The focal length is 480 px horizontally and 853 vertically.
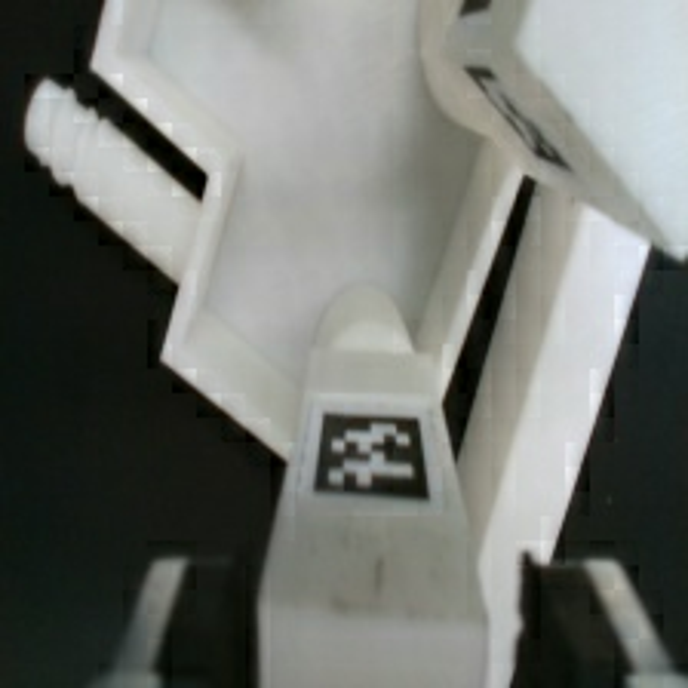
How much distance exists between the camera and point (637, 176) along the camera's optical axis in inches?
2.39

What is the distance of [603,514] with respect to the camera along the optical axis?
0.173 metres

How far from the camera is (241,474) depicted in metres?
0.163

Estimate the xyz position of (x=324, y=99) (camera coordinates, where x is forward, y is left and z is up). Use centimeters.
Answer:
(14.3, 0.7, 4.0)

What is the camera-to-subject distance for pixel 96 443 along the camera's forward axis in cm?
15.8

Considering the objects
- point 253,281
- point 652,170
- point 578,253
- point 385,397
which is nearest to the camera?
point 652,170

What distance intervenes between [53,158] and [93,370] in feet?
0.135

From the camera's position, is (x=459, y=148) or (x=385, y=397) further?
(x=459, y=148)

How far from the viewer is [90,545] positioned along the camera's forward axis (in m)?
0.164

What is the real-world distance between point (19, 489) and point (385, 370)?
132 millimetres

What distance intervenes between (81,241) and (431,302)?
108mm

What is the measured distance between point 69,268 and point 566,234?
146 mm

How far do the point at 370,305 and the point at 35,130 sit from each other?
0.311 feet

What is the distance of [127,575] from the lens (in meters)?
0.167

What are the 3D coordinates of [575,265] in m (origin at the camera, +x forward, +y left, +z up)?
(0.129, -0.060, 0.011)

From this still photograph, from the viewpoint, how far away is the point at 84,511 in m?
0.162

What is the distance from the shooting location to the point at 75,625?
169 millimetres

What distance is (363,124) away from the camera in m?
0.145

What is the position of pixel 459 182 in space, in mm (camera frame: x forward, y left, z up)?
(149, -34, 27)

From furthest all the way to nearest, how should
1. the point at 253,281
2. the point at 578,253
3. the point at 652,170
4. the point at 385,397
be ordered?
the point at 253,281 → the point at 578,253 → the point at 385,397 → the point at 652,170

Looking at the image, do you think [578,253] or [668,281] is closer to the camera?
[578,253]

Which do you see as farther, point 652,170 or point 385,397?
point 385,397

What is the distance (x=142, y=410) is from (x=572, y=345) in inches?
5.12
